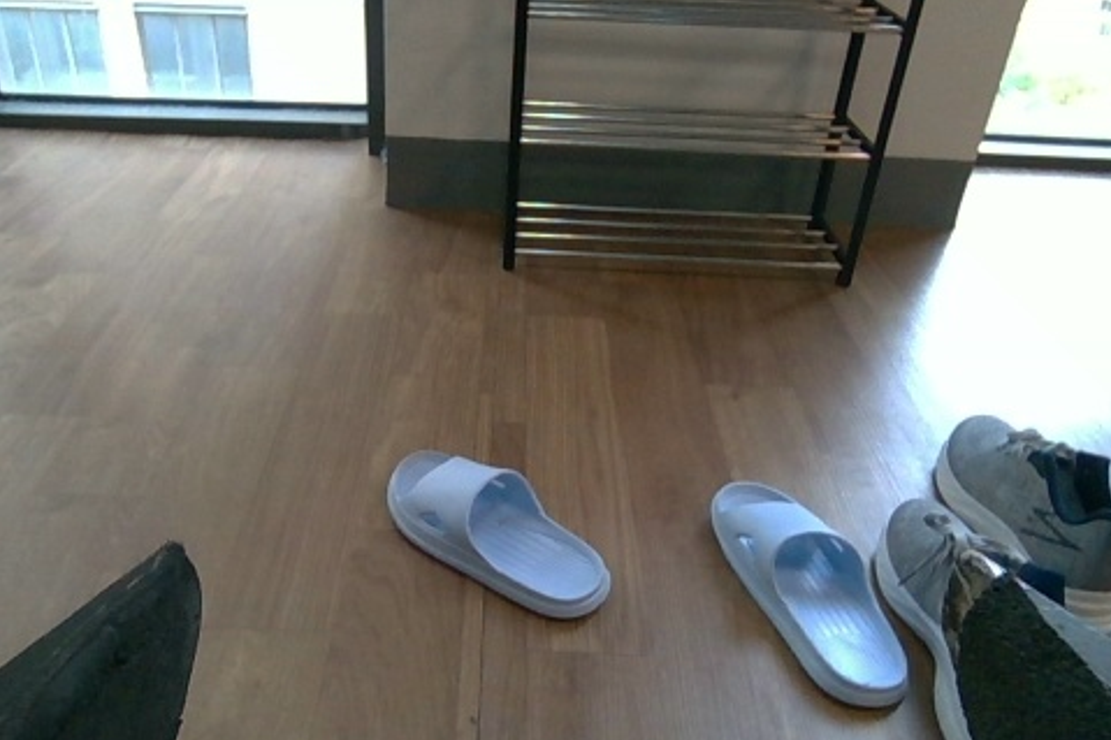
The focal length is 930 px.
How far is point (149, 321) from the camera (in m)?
1.203
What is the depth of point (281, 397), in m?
1.050
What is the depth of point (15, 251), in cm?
139.6
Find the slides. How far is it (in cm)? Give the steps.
Position in the image: (499, 537)
Edges: (395, 469), (609, 589)
Size in the image = sqrt((609 - 395)**2 + (589 - 469)**2) = 245 px
Real size ~ 23.0 cm
Depth = focal length * real size / size in the image = 930 * 23.0 / 245 = 87.3 cm
